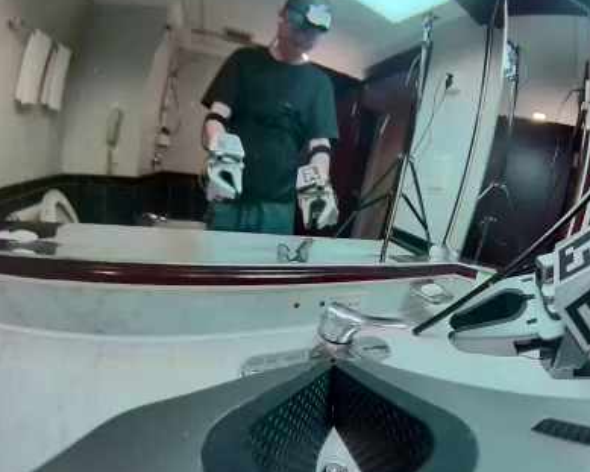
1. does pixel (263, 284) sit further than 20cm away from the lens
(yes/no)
yes
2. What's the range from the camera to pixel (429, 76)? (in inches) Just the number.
37.9
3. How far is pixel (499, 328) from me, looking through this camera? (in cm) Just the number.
15.2
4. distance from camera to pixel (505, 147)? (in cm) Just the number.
63.0
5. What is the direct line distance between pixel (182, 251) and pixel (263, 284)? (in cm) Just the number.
43.3
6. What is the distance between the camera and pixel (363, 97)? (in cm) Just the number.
169.6
